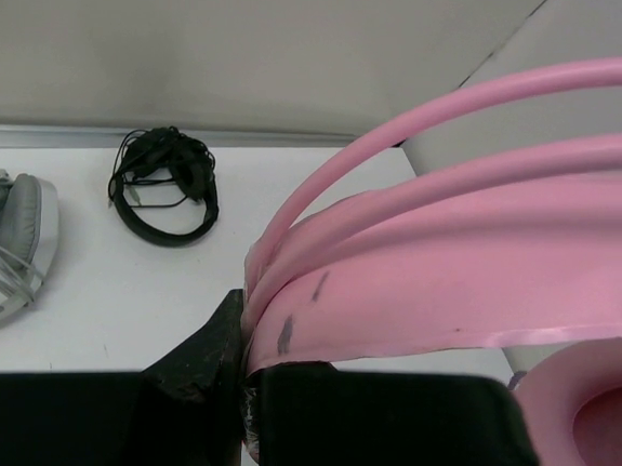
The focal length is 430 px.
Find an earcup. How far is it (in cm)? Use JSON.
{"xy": [20, 225], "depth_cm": 46.8}
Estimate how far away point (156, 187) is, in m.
0.672
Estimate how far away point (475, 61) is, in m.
0.819
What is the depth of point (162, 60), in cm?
60.5
